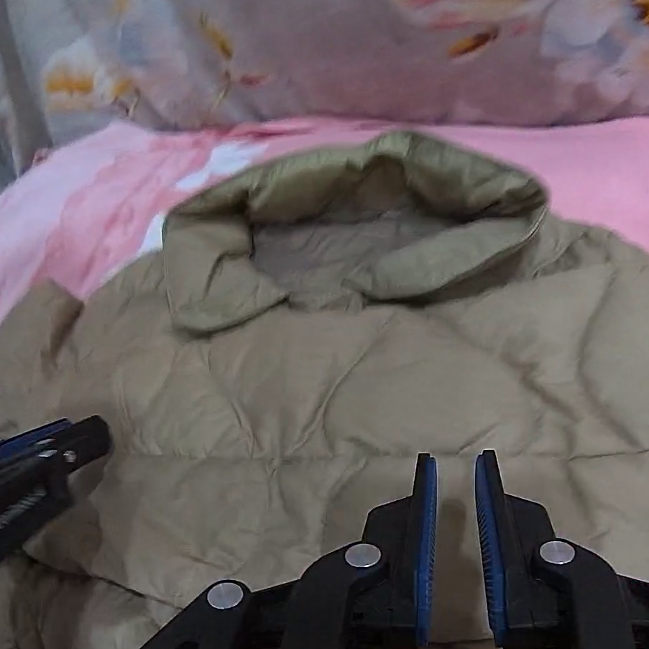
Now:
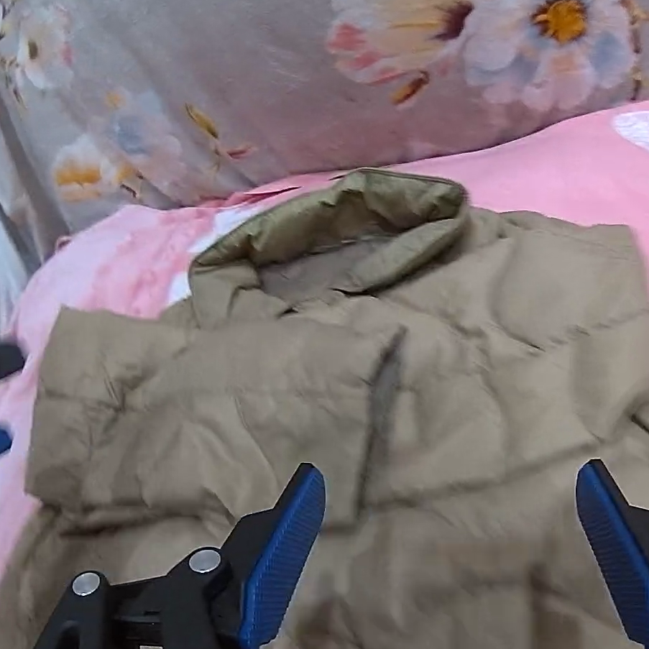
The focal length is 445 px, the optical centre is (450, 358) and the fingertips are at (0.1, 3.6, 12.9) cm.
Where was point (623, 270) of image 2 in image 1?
out of view
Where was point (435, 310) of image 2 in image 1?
[499, 352]
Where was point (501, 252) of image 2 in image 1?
[592, 292]
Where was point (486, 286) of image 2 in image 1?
[572, 337]
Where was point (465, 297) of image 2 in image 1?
[542, 345]
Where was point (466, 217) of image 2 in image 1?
[538, 225]
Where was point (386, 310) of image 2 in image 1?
[427, 334]
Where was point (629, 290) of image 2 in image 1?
out of view
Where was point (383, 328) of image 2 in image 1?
[430, 366]
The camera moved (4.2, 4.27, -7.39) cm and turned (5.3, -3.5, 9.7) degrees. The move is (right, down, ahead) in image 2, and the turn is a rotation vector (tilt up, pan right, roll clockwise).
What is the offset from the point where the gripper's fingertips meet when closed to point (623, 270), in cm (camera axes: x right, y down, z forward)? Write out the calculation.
Match in image 1: out of view, so can't triangulate
Depth by eye ≈ 24.5 cm
Right of the camera ≈ 10.2 cm
Down from the camera ≈ -5.2 cm
From the fingertips = (right, down, depth) - fingertips = (10.2, -5.2, 24.5) - (0.1, 3.6, 12.9) = (10.1, -8.8, 11.6) cm
Between the fingers? no
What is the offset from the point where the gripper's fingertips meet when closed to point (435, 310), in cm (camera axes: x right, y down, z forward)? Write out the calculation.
Match in image 1: (499, 352)
Lens distortion: small
With the camera's turn undone = (499, 352) rotated by (-5.3, 3.5, -9.7) degrees = (529, 383)
Disparity in x = 529 - 435 = 94 px
Pixels from centre = 529 - 450 = 79 px
Depth = (focal length · move right - pixels from centre · move ahead) / disparity = (445 · 4.2 - 79 · (-7.39)) / 94 = (1869 - (-583.81)) / 94 = 2452.81 / 94 = 26.1 cm
Right of the camera = (x - centre x) · depth / focal length = (435 - 450) · 26.1 / 445 = -0.9 cm
Down from the camera = (y - centre y) · depth / focal length = (310 - 358) · 26.1 / 445 = -2.8 cm
From the fingertips = (right, down, depth) - fingertips = (-0.9, -2.8, 26.1) - (0.1, 3.6, 12.9) = (-1.0, -6.4, 13.2) cm
Between the fingers? no
